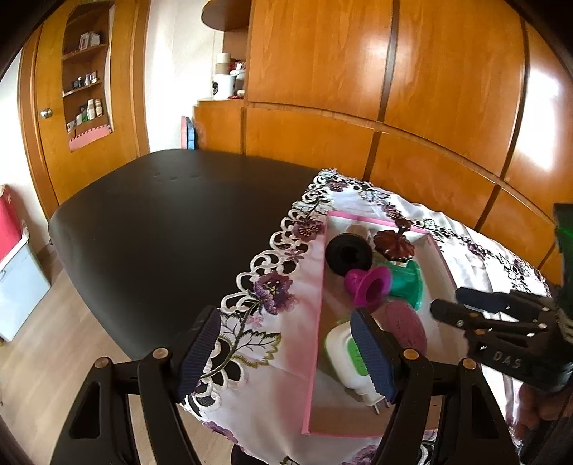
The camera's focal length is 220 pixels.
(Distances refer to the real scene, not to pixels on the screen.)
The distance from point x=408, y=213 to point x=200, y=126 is 76.2 cm.
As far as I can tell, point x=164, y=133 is 131.3 cm from the camera.
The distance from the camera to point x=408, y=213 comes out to 42.7 cm.
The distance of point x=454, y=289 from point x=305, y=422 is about 24.7 cm.
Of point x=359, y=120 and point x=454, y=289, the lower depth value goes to point x=454, y=289.
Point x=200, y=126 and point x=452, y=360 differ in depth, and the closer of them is point x=452, y=360.
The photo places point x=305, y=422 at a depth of 12.4 cm.
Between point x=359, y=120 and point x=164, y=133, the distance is 149.3 cm.
